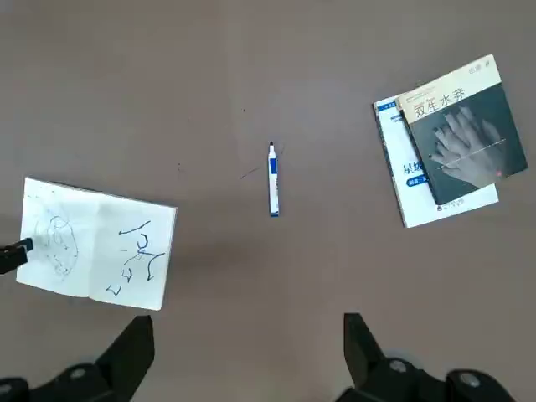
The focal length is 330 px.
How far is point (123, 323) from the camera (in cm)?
65.5
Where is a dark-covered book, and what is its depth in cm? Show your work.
Location: (458, 115)
Edge pixels: (443, 76), (486, 185)
Size in pixels = sqrt((486 - 443)^2 + (185 - 76)^2) = 117 px
Physical size: about 20.7 cm
Distance from the camera = focal length * physical size / size in pixels = 330 * 20.7 / 117 = 58.4 cm
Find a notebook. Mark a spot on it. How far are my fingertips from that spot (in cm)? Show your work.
Where the fingertips would meet: pixel (251, 316), depth: about 15.6 cm
Notebook: pixel (103, 244), depth: about 61.9 cm
Forward = object depth - fingertip depth = 61.9 - 15.6 = 46.3 cm
Right of the fingertips: about -31.0 cm
Down from the fingertips: about 2.7 cm
Distance = sqrt(forward^2 + right^2 + down^2) = sqrt(46.3^2 + (-31.0)^2 + 2.7^2) = 55.8 cm
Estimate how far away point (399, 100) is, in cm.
55.5
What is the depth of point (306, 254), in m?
0.625
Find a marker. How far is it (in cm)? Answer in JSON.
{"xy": [272, 158], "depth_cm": 58.9}
